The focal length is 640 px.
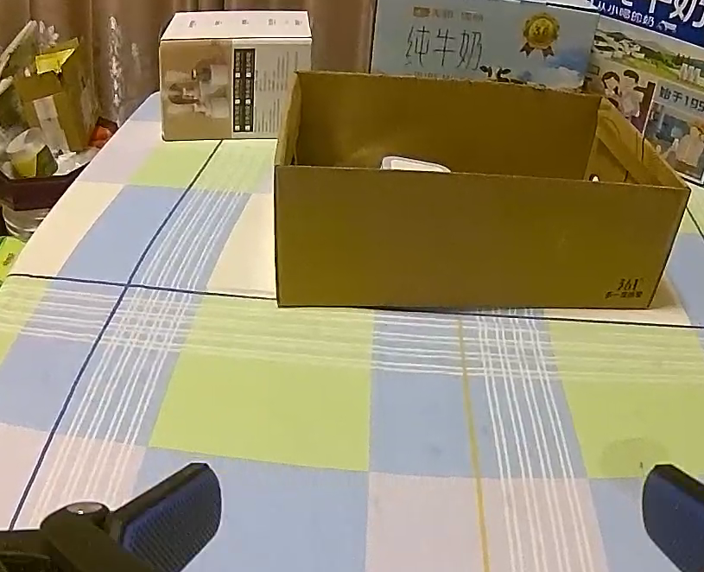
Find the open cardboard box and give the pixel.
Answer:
(476,240)

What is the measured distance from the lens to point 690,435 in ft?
1.40

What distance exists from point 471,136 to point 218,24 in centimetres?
34.5

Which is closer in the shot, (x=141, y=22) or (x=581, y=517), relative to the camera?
(x=581, y=517)

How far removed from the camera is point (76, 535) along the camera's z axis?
0.08 m

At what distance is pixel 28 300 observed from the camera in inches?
20.40

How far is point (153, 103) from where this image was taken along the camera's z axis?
2.851ft

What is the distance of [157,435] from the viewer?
41.3cm

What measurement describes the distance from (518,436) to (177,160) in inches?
19.93

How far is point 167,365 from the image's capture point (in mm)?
467

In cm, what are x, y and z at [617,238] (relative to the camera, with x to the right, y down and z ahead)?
(21.6, -4.1, 49.7)

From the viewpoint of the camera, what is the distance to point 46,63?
1.13 meters

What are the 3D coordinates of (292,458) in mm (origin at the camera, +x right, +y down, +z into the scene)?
(-40, 110, 405)

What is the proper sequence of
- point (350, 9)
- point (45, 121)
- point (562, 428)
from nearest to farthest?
point (562, 428) < point (45, 121) < point (350, 9)

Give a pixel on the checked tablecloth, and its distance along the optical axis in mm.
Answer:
[311, 405], 443 mm

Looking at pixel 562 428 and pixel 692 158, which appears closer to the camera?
pixel 562 428

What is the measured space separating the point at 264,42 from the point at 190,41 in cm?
8.7

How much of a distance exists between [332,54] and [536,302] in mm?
1323

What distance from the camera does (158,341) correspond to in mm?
487
